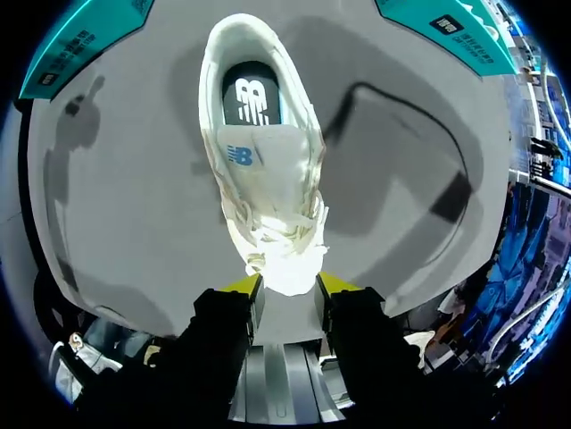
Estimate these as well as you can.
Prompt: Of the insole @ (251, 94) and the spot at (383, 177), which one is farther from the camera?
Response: Of the spot at (383, 177) and the insole @ (251, 94), the one with the larger depth is the spot at (383, 177).

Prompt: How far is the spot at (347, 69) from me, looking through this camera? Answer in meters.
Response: From the lens, the spot at (347, 69) is about 0.19m away.

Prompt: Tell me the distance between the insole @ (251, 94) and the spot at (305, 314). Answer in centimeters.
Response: Straight-line distance, the insole @ (251, 94) to the spot at (305, 314): 33cm.

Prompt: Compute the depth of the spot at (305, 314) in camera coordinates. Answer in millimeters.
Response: In camera coordinates, the spot at (305, 314) has a depth of 294mm.

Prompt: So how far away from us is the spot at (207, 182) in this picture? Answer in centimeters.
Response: Relative to the camera, the spot at (207, 182) sits at a depth of 22cm.

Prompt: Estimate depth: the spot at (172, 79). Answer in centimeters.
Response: In this image, the depth of the spot at (172, 79) is roughly 17cm.

